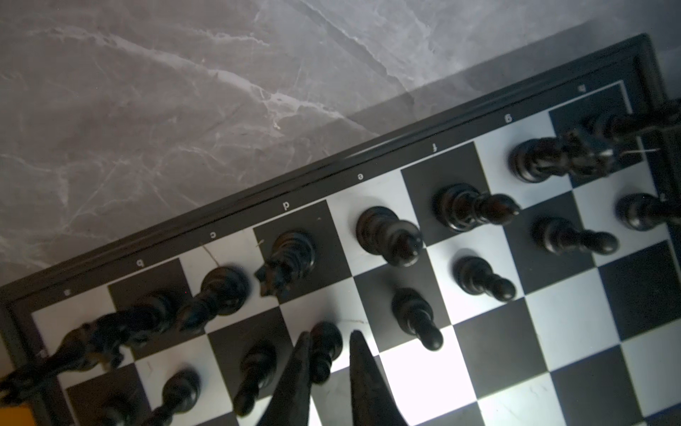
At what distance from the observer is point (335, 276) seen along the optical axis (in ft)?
0.355

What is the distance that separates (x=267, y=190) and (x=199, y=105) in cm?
6.4

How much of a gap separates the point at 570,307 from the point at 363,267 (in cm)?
9.8

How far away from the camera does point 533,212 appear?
0.356 ft

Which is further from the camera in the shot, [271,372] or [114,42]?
[114,42]

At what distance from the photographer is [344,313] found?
10.9cm

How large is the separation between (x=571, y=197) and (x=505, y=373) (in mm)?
81

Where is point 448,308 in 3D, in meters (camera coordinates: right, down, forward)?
(0.054, 0.043, 0.109)

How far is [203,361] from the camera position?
0.109 metres

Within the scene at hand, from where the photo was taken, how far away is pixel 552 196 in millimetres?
108

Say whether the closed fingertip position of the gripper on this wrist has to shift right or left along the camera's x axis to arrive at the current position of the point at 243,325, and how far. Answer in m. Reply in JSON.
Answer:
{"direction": "left", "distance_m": 0.040}

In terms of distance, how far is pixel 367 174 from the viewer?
4.24 inches

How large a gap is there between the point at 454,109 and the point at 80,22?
0.640ft

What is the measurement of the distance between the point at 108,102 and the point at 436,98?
0.174m

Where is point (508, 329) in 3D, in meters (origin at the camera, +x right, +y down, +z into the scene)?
(0.081, 0.052, 0.110)

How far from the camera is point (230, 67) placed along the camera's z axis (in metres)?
0.126

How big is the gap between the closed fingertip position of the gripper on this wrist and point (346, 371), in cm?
2.6

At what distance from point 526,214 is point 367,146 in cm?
7.8

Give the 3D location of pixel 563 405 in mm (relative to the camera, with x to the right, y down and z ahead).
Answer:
(108, 86, 111)

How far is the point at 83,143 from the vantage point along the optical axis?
127 mm

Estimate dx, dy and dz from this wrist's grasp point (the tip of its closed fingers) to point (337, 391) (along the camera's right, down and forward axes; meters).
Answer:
(0.003, 0.028, 0.016)

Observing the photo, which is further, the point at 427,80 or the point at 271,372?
the point at 427,80

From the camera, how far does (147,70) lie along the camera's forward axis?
0.414 feet

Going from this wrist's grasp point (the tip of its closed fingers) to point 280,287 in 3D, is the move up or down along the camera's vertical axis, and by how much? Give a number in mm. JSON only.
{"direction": "up", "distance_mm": 30}
